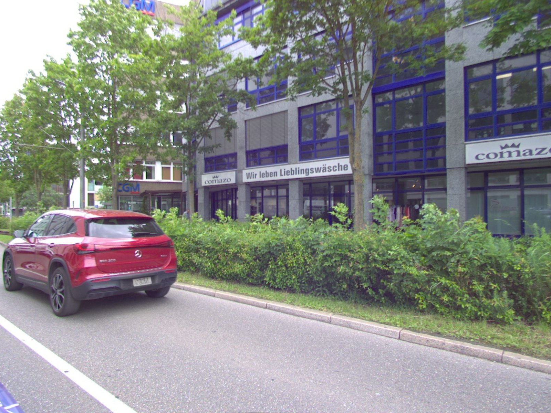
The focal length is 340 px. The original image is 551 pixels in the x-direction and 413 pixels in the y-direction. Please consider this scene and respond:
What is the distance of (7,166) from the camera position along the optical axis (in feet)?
114

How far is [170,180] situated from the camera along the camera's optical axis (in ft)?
108

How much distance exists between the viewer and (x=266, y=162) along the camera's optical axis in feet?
63.4

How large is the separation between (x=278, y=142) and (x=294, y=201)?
3.34m

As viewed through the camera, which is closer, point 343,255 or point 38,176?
point 343,255

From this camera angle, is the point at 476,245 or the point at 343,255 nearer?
the point at 476,245

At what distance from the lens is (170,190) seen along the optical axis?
32654 millimetres

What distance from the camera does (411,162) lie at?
15038mm

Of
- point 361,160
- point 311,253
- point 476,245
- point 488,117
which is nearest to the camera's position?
point 476,245

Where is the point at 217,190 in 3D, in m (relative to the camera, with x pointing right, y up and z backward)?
(-4.45, 1.18, -26.19)

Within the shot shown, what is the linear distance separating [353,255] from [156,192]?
2428cm

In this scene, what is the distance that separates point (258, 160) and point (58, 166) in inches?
741

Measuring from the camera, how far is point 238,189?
24115 millimetres

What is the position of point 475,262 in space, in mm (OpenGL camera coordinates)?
(2551, -696, -4559)

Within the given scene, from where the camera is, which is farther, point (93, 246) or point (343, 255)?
point (343, 255)

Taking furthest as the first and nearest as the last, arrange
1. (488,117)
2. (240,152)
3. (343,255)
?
(240,152) → (488,117) → (343,255)

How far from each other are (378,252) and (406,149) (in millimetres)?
11389

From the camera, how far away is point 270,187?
73.3 feet

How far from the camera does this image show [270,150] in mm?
19160

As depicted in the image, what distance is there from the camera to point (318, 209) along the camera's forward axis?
66.7 ft

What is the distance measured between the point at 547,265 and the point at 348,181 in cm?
1514

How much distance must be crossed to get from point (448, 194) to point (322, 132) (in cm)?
764

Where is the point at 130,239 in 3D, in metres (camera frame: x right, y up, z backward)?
(-1.83, -0.40, -4.23)
